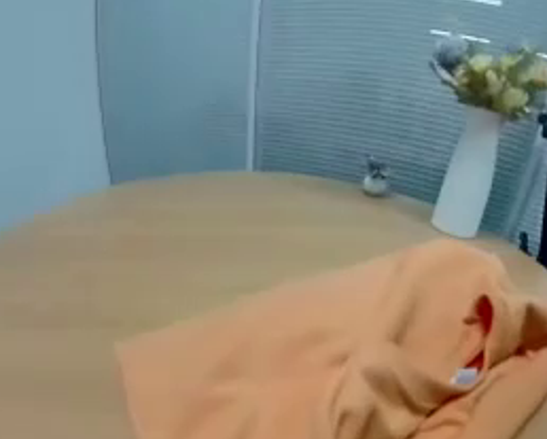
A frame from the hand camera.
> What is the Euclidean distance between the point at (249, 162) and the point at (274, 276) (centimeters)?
roughly 120.1 centimeters
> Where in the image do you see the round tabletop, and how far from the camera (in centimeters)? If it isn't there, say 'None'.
(28, 344), 24.1 centimeters
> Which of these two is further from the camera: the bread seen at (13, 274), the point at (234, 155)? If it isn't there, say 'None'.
None
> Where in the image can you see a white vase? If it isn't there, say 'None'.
(469, 181)
